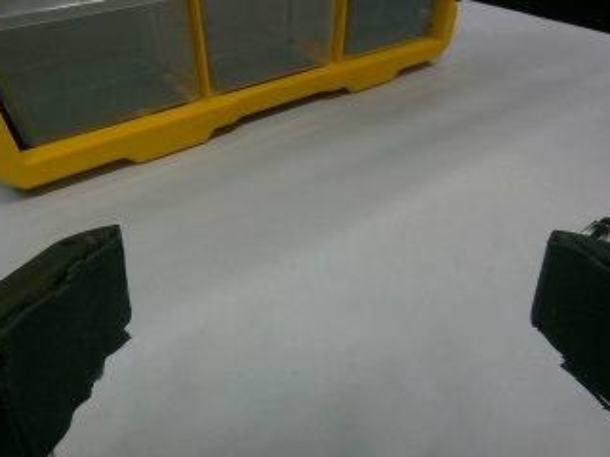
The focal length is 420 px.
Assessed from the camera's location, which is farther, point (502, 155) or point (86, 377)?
point (502, 155)

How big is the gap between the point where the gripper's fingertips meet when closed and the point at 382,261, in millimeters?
106

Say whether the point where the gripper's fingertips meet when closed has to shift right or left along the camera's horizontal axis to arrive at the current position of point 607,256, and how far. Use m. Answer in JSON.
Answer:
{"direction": "right", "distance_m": 0.046}

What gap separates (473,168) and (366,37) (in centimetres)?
15.4

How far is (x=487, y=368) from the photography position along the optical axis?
0.171 m

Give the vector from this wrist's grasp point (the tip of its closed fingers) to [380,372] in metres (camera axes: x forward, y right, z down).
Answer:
(0.054, 0.024, 0.050)

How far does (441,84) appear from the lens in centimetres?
38.0

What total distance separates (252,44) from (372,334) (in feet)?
0.712

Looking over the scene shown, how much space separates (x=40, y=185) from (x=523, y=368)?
28.0cm

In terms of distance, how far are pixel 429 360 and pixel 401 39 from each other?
309mm

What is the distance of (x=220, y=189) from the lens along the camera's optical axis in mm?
255

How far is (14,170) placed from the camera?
22.7cm

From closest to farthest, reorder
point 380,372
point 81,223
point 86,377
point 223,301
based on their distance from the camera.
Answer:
1. point 86,377
2. point 380,372
3. point 223,301
4. point 81,223

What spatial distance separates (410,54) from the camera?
37.9 centimetres

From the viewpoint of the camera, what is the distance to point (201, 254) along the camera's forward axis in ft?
0.699

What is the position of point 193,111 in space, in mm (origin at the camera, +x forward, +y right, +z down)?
(278, -76, -80)

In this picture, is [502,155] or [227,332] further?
[502,155]

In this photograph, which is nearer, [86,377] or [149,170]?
[86,377]

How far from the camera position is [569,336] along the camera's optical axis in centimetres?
7.8

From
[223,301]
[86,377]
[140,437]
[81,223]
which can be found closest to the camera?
[86,377]

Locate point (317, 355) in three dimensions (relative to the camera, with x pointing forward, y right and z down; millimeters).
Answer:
(172, 5, 53)

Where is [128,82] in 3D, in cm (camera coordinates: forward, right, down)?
(25.1, -10.9, -9.0)

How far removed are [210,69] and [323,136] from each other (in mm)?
92

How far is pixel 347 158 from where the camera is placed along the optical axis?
0.933ft

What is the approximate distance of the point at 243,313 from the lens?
186mm

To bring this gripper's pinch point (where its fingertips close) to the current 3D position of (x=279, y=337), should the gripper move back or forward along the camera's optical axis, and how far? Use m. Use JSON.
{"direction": "forward", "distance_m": 0.064}

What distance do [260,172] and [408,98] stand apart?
0.166 m
